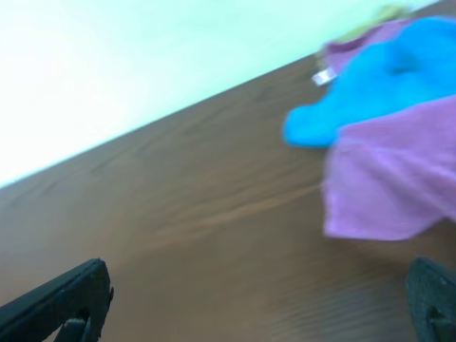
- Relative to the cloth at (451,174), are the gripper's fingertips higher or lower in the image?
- lower
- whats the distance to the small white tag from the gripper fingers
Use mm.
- 423 mm
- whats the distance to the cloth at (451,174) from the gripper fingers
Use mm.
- 208 mm
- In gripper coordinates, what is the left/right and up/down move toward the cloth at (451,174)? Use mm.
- right: 150 mm, then down: 29 mm
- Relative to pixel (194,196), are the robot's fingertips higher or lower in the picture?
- lower
